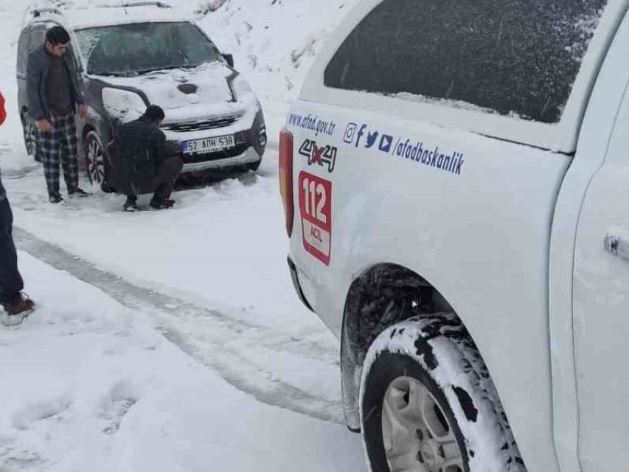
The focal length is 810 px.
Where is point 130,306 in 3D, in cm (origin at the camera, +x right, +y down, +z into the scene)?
(-115, 44, 497)

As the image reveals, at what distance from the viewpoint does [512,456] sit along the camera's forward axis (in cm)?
213

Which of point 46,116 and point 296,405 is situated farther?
point 46,116

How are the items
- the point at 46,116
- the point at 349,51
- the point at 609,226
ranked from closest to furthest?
1. the point at 609,226
2. the point at 349,51
3. the point at 46,116

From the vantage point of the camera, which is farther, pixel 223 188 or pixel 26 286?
pixel 223 188

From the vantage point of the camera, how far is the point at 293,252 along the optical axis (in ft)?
10.9

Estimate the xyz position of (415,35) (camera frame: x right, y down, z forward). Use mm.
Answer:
(341, -679, 2772)

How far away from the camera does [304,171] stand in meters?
3.08

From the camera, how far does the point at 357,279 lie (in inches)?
107

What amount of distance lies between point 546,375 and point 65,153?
6.82 m

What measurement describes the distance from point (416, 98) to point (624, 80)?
88 cm

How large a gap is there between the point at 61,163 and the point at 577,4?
281 inches

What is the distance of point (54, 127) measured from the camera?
7740 mm

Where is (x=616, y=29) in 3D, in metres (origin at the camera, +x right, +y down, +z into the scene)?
(0.68, -0.47, 1.88)

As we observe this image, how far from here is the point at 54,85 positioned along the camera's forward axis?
24.8 feet

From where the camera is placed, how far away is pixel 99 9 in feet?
29.8

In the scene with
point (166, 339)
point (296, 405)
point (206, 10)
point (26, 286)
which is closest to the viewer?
point (296, 405)

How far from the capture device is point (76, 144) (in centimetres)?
793

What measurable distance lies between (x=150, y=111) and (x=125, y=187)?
0.73m

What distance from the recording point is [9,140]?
11.6 meters

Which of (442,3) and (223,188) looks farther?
(223,188)

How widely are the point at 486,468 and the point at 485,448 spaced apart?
0.05 metres

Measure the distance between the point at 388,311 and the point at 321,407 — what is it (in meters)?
1.03
